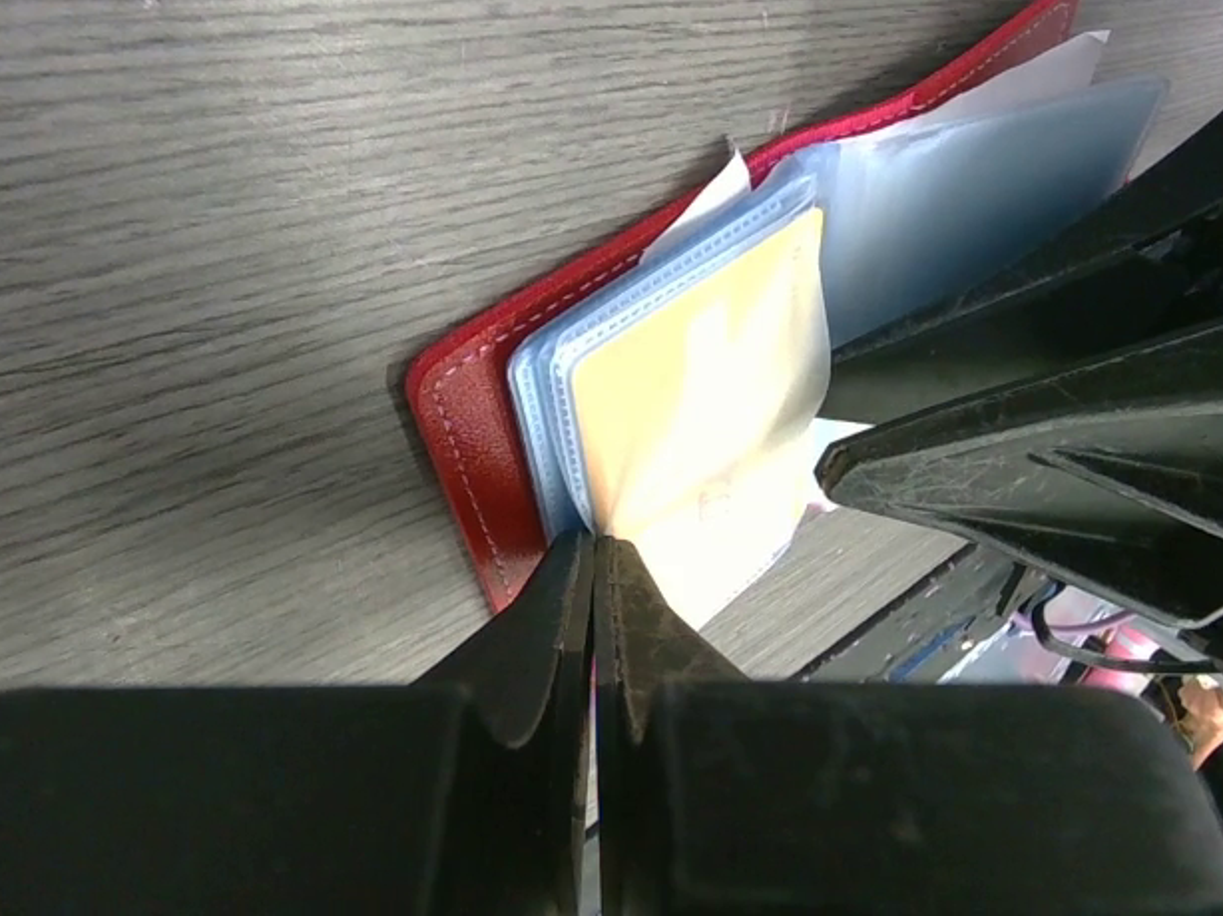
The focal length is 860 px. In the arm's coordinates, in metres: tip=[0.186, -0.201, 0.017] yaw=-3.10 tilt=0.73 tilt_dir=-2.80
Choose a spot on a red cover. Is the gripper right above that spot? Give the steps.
Red cover: at (453, 383)
Where the gripper would land: (551, 518)
Gap right in the picture ≈ -0.017 m
Gap up in the picture ≈ 0.040 m
Picture right, in the arm's axes = (cos(yaw), sin(yaw)) = (cos(-3.10), sin(-3.10)) = (-0.999, -0.042)
Picture up, in the arm's axes = (-sin(yaw), cos(yaw)) = (0.042, -0.999)
Move = gap right × picture right + gap up × picture up = -0.017 × (-0.999, -0.042) + 0.040 × (0.042, -0.999) = (0.019, -0.039) m
Goal = tip + move = (0.186, -0.201) + (0.019, -0.039) = (0.205, -0.240) m
Distance to move = √(0.019² + (-0.039)²) = 0.043 m
Lined up (within 0.02 m)? 0.043 ≥ 0.02, so no
